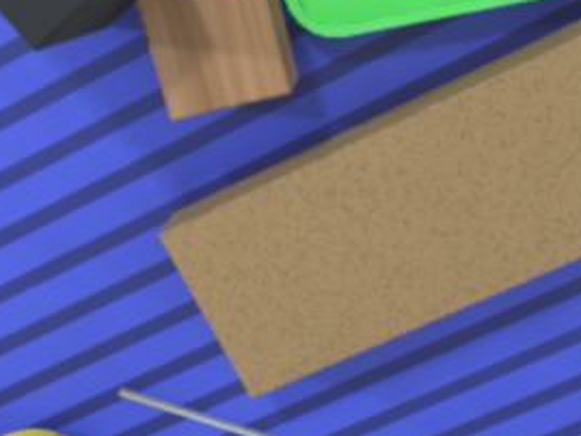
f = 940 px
The depth at the box at (437, 203) is 285 mm.
Of the two, the surface at (240, 158) and the block at (219, 42), the one nearest the camera is the block at (219, 42).
The surface at (398, 292) is at a depth of 294 mm.
The camera's distance to the surface at (329, 357) comes out to 302 mm.
The surface at (387, 421) lies at roughly 337 mm from the camera.
